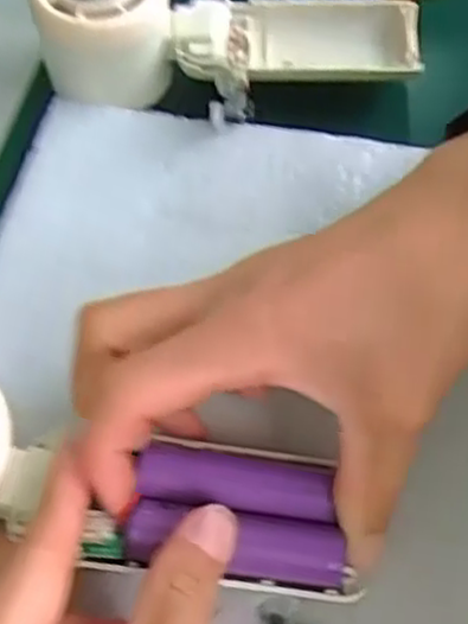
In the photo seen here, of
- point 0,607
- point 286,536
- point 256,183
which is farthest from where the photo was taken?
point 256,183

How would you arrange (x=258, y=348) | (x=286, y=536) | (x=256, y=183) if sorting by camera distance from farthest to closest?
(x=256, y=183)
(x=286, y=536)
(x=258, y=348)

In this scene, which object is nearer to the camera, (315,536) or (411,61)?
(315,536)

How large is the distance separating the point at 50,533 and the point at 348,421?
0.286ft

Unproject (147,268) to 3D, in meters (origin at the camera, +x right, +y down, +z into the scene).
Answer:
(-0.034, -0.017, 0.333)

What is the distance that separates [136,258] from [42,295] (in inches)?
1.61

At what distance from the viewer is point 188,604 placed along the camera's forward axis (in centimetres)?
22.6

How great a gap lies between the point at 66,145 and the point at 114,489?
17.0cm

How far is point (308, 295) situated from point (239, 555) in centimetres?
8.2

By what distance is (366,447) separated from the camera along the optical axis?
24.6 cm

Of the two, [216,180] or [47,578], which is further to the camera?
[216,180]

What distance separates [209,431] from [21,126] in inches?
6.51

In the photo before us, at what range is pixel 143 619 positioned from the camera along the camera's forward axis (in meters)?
0.218

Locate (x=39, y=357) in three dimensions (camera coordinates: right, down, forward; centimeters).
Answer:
(-7.5, 1.7, 33.3)

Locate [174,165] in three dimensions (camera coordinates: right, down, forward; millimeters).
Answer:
(-25, -61, 350)

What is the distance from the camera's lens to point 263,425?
0.276 m

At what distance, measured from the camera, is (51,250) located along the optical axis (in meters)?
0.340

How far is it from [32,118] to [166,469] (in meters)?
0.176

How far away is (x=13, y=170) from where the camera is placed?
0.351 meters

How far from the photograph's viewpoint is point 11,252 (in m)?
0.344

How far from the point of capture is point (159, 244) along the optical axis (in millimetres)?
334

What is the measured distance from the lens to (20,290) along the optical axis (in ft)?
1.118
